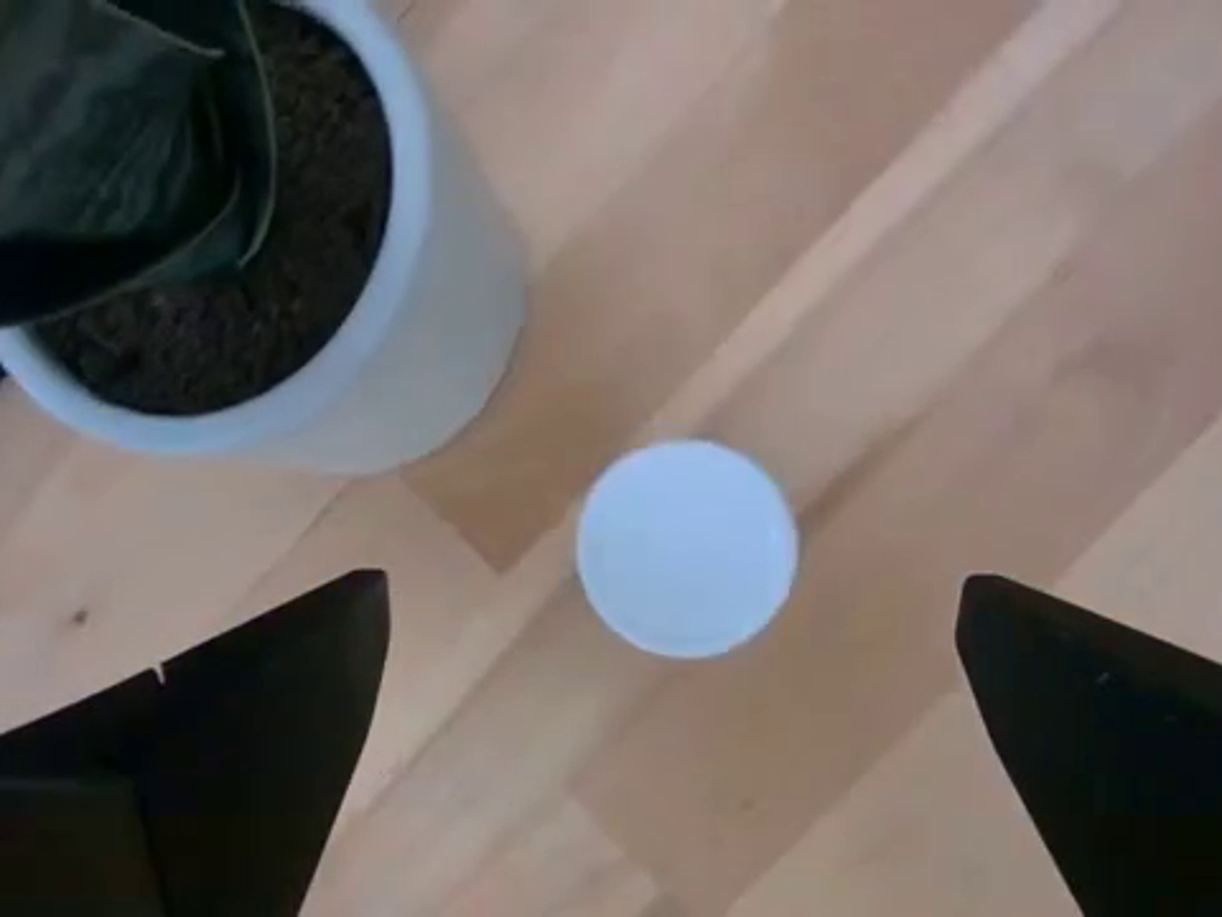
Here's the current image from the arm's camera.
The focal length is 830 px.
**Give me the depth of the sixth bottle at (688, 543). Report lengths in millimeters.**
136 millimeters

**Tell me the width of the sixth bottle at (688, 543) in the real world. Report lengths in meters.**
0.036 meters

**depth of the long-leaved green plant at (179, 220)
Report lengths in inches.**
4.7 inches

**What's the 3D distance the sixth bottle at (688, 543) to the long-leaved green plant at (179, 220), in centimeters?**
9.2 centimeters

